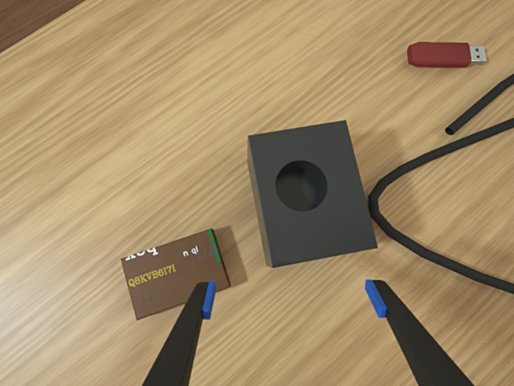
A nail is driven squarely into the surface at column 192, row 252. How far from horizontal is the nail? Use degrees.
90
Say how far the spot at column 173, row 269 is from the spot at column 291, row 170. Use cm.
8.9
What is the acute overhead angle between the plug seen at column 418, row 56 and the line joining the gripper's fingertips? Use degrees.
0
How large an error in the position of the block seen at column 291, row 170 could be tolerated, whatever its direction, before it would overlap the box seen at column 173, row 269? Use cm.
2.4
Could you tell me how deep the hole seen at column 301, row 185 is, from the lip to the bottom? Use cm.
1.7
